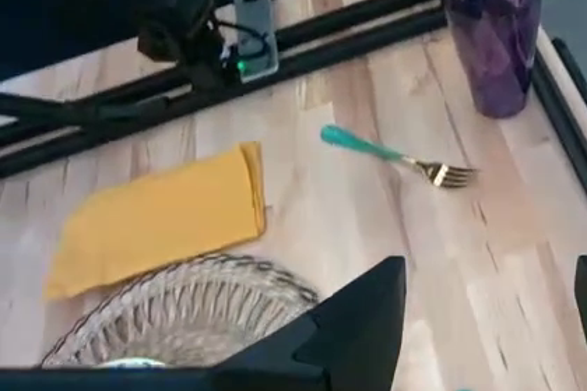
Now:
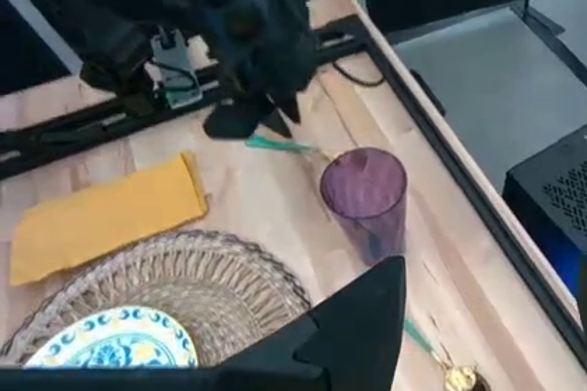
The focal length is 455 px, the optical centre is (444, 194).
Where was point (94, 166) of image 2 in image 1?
[156, 150]
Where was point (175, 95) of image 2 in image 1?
[249, 64]
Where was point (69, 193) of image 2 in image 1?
[127, 181]
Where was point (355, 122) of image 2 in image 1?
[469, 121]
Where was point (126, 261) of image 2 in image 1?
[165, 285]
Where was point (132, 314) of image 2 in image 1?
hidden
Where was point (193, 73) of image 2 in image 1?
[271, 35]
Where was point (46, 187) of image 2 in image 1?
[107, 171]
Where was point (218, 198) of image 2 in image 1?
[279, 215]
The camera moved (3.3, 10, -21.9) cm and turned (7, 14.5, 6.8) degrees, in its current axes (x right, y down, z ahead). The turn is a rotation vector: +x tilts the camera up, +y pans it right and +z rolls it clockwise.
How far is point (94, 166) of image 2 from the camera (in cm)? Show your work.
In image 1: (156, 150)
Lens distortion: small
Corrected for the turn = (156, 150) rotated by (-7, -14.5, -6.8) degrees = (-42, 253)
Disparity in x = -42 − 94 = -136 px
Pixels from centre = -42 − 444 = -486 px
Depth = (focal length × move right − pixels from centre × move ahead) / disparity = (455 × 3.3 − (-486) × (-21.9)) / (-136) = (1501.5 − 10643.4) / (-136) = -9141.9 / (-136) = 67.2 cm
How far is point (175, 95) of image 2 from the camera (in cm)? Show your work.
In image 1: (249, 64)
Lens distortion: small
Corrected for the turn = (249, 64) rotated by (-7, -14.5, -6.8) degrees = (87, 141)
Disparity in x = 87 − 175 = -88 px
Pixels from centre = 87 − 444 = -357 px
Depth = (focal length × move right − pixels from centre × move ahead) / disparity = (455 × 3.3 − (-357) × (-21.9)) / (-88) = (1501.5 − 7818.3) / (-88) = -6316.8 / (-88) = 71.8 cm
